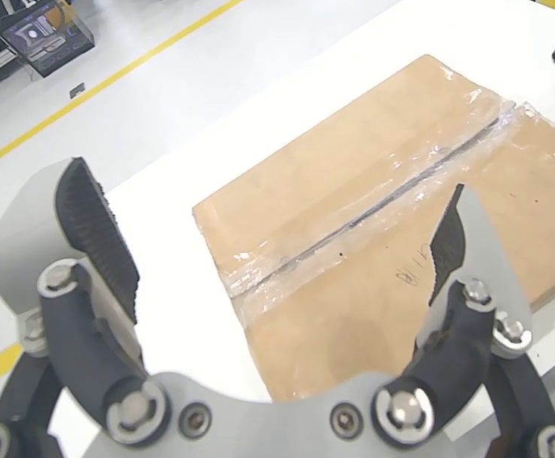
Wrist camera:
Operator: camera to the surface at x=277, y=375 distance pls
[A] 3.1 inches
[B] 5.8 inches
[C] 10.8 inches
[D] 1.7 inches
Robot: C
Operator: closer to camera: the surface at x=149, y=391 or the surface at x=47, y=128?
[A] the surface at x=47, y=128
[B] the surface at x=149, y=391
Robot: B
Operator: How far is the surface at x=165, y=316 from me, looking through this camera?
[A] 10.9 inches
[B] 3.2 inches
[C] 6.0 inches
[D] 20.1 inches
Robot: D
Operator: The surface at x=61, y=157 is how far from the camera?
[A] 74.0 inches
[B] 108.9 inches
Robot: A
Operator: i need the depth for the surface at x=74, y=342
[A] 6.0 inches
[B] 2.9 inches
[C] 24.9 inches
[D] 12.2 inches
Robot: B
